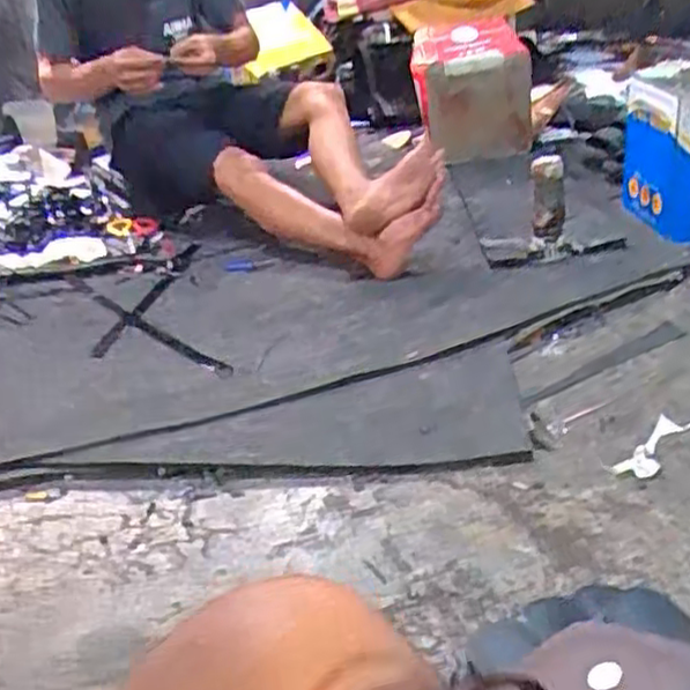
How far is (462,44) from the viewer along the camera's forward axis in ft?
6.995

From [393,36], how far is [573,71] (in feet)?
1.723

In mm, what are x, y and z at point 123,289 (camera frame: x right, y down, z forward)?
(-420, -105, 1544)

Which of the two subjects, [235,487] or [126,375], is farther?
[126,375]

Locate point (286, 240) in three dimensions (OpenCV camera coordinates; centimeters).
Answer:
(-11.6, -20.4, 160.0)

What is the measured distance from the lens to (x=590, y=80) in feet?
7.681

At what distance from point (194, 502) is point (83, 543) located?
0.134 metres

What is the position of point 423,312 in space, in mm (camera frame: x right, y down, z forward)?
(127, -52, 1306)

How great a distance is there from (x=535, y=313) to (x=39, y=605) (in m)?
0.811

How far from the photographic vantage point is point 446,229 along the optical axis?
1838mm

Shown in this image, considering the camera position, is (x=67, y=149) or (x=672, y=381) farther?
(x=67, y=149)

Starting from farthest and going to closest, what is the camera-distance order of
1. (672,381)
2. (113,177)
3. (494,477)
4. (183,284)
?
(113,177)
(183,284)
(672,381)
(494,477)

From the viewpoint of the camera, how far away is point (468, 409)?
108.0 centimetres

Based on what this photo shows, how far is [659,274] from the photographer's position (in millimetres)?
1290

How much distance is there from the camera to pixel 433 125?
197.5cm

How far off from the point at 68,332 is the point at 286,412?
440 mm

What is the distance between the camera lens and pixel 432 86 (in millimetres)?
1908

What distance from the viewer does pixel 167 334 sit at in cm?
132.4

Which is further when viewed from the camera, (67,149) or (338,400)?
(67,149)

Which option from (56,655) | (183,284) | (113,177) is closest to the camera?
(56,655)

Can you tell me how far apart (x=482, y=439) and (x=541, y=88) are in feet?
4.884

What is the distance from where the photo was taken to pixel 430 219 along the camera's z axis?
1.421 meters

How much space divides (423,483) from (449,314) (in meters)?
0.373
